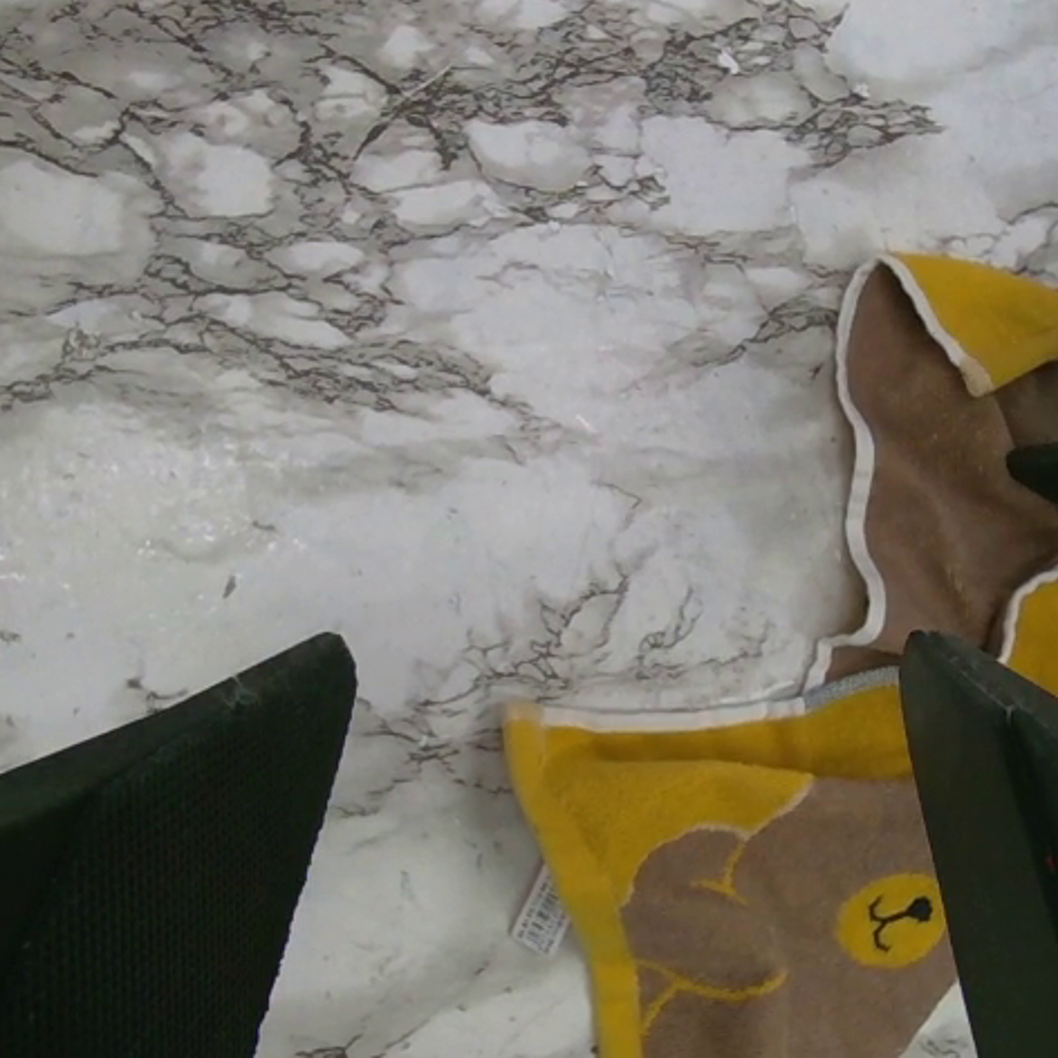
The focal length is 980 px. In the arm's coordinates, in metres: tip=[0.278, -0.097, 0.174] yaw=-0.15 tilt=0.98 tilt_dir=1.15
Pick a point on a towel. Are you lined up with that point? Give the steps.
Towel: at (725, 821)
Going straight down, the gripper lands at: (442, 619)
Gap right in the image ≈ 0.087 m
Gap up in the image ≈ -0.065 m
Image right, in the arm's axes = (cos(yaw), sin(yaw)) = (cos(-0.15), sin(-0.15)) = (0.989, -0.149)
Image up, in the arm's axes = (-sin(yaw), cos(yaw)) = (0.149, 0.989)
Move = gap right × image right + gap up × image up = 0.087 × (0.989, -0.149) + (-0.065) × (0.149, 0.989) = (0.076, -0.077) m
Goal = tip + move = (0.278, -0.097) + (0.076, -0.077) = (0.354, -0.174) m
Distance to move = √(0.076² + (-0.077)²) = 0.108 m
Lined up (within 0.02 m)? 0.108 ≥ 0.02, so no
